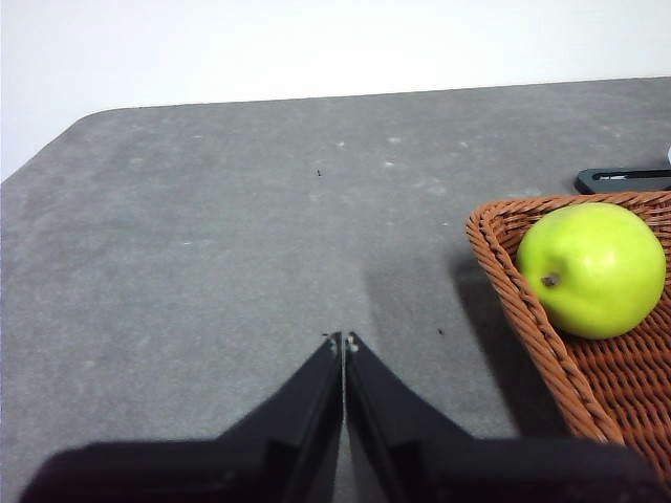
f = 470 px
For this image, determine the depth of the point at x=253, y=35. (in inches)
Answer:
25.8 inches
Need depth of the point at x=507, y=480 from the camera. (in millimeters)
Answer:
51 millimeters
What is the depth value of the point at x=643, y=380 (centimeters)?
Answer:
24.3 centimeters
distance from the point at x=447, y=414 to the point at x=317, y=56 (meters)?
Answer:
0.569 meters
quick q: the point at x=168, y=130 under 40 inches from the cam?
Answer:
Yes
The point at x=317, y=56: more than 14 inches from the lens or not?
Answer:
Yes
